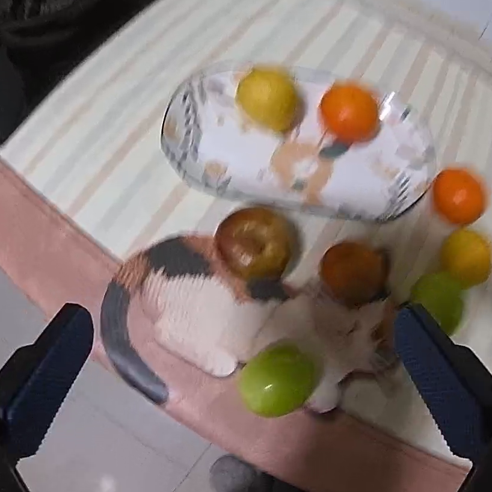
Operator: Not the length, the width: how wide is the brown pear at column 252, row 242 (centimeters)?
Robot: I'd say 6.5 cm.
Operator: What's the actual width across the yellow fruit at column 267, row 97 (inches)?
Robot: That'd be about 2.5 in.
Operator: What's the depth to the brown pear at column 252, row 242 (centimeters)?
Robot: Looks like 28.3 cm.
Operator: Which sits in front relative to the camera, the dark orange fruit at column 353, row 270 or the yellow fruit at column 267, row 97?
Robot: The dark orange fruit.
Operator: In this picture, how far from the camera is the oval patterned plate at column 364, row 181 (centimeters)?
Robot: Roughly 35.9 cm.
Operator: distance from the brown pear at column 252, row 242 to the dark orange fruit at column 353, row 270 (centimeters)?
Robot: Roughly 8.4 cm in a straight line.
